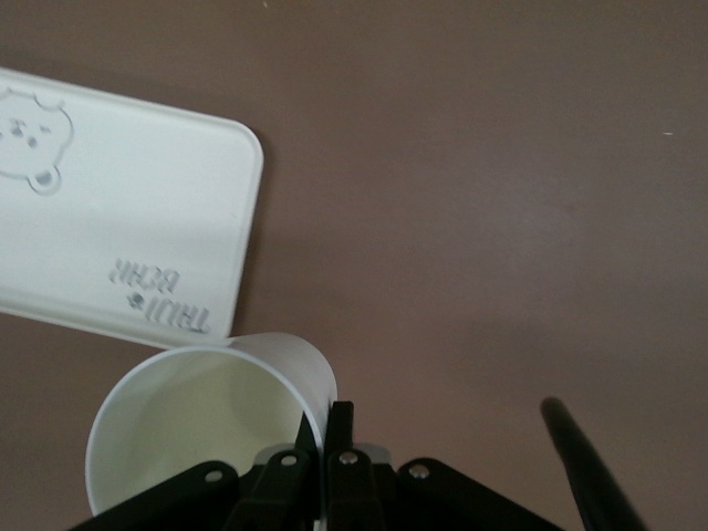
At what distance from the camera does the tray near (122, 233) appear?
The estimated depth of the tray near (122, 233) from the camera is 40.2 centimetres.
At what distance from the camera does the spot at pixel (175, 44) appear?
The estimated depth of the spot at pixel (175, 44) from the camera is 38.6 centimetres.
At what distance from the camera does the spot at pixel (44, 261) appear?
The estimated depth of the spot at pixel (44, 261) from the camera is 40.8 centimetres.
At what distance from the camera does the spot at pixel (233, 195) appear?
The estimated depth of the spot at pixel (233, 195) from the camera is 39.4 centimetres.
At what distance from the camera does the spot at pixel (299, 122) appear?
The estimated depth of the spot at pixel (299, 122) from the camera is 39.0 centimetres.
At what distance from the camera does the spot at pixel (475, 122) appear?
The estimated depth of the spot at pixel (475, 122) from the camera is 38.6 centimetres.
